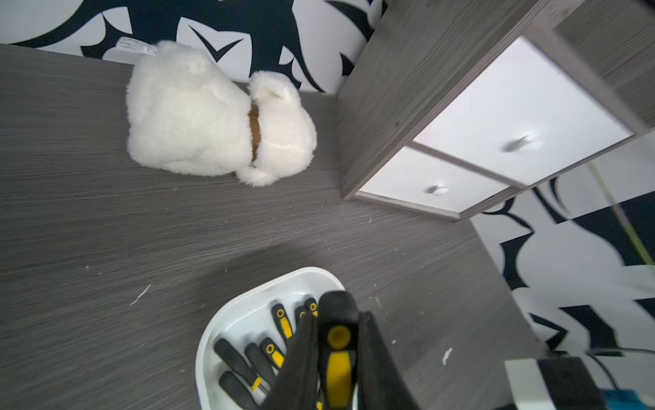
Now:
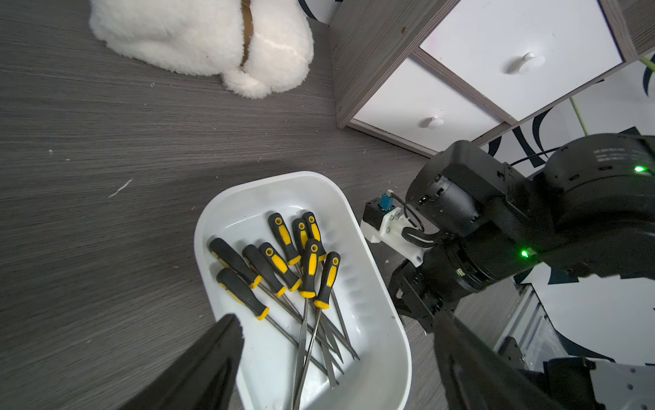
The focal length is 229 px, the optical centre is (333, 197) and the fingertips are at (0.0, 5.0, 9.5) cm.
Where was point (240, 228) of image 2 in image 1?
[245, 322]
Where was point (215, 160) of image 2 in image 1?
[225, 253]
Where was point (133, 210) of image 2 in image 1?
[149, 316]
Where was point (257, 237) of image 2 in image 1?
[261, 329]
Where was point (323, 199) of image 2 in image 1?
[323, 286]
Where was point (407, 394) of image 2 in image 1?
out of view
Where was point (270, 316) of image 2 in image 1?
out of view
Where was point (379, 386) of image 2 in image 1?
out of view
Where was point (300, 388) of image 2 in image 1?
out of view
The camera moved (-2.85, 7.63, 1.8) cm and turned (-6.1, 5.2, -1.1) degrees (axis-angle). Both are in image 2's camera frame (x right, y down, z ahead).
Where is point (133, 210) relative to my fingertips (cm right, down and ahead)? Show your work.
Match in image 1: (149, 316)
Lens distortion: small, but non-square pixels can throw off triangulation
Depth by eye ≈ 21.5 cm
Right of the camera = (x - centre x) × depth / focal length = (133 - 333) × 21.5 / 229 = -18.8 cm
Down from the camera = (y - centre y) × depth / focal length = (210 - 197) × 21.5 / 229 = 1.2 cm
Offset = (right, down, depth) - fingertips = (-18.8, 1.2, 21.5) - (0.0, 5.0, 9.5) = (-18.8, -3.8, 12.0) cm
Between the fingers? no
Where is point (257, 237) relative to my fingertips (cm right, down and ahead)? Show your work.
Match in image 1: (261, 329)
Lens distortion: small, but non-square pixels can throw off triangulation
Depth by eye ≈ 26.2 cm
Right of the camera ≈ -8.7 cm
Down from the camera ≈ 4.3 cm
Offset = (right, down, depth) - fingertips = (-8.7, 4.3, 26.2) - (0.0, 5.0, 9.5) = (-8.7, -0.7, 16.7) cm
Between the fingers? no
